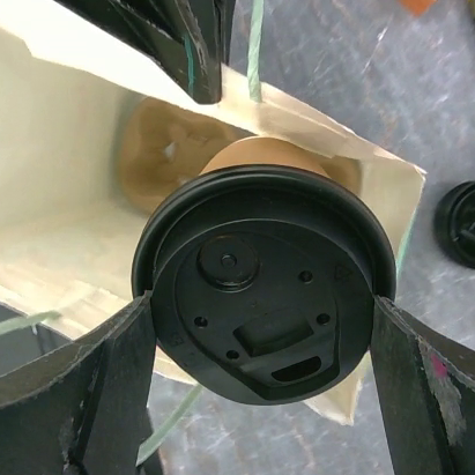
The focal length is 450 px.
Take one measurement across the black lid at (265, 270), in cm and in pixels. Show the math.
Physical size ≈ 8.1 cm
Opposite edges: (206, 387), (314, 175)
Size in the image = √((314 − 206)² + (387 − 175)²) = 238 px
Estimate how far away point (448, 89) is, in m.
0.470
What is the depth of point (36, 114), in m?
0.230
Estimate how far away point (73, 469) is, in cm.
8.3
